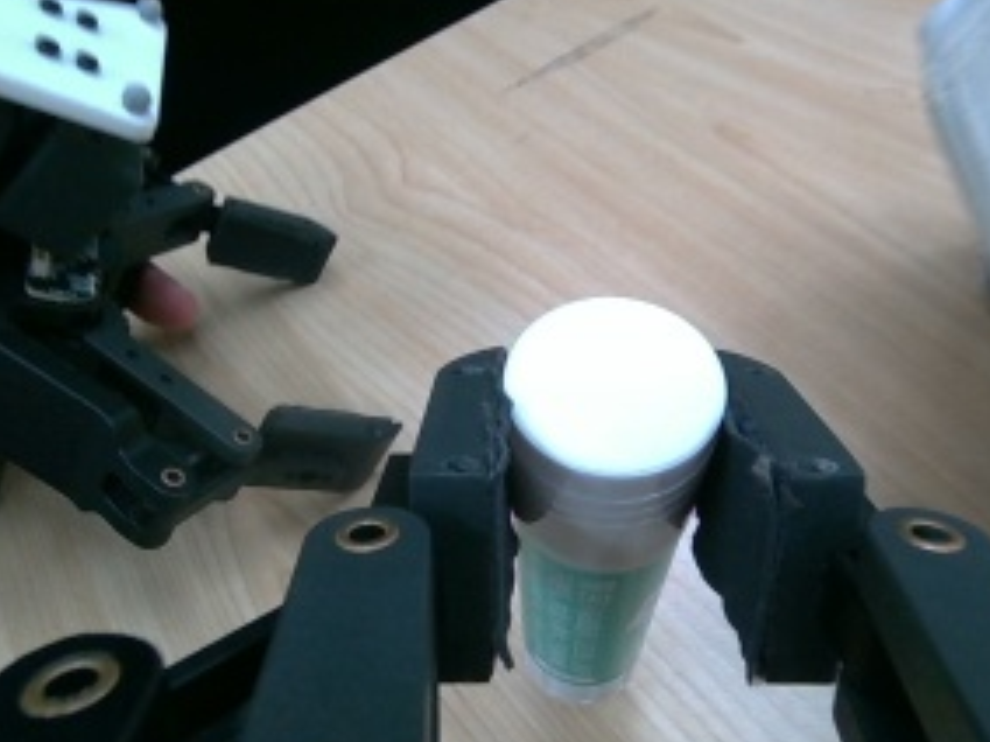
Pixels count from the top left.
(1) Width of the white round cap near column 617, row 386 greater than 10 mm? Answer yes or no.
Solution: yes
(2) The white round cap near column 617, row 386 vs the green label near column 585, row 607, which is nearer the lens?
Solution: white round cap
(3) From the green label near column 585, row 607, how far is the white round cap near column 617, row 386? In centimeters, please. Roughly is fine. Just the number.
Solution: 4
